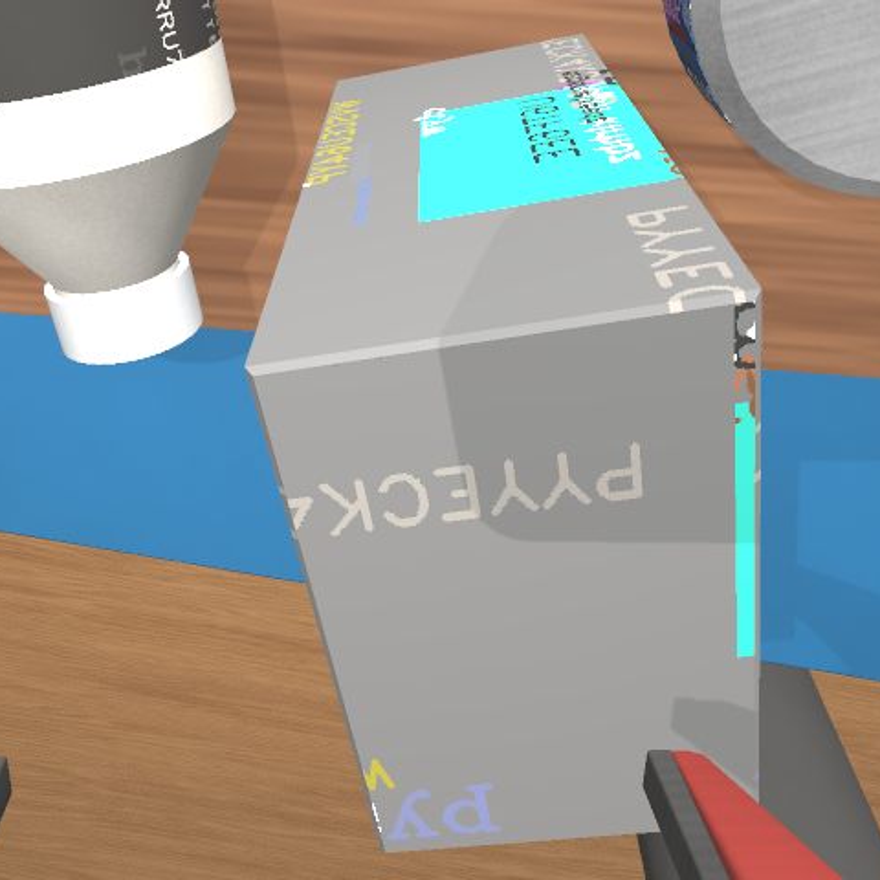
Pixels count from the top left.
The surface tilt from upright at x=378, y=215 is 0 deg.
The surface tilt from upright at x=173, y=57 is 32 deg.
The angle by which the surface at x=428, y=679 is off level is 0 deg.
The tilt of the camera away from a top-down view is 31 deg.
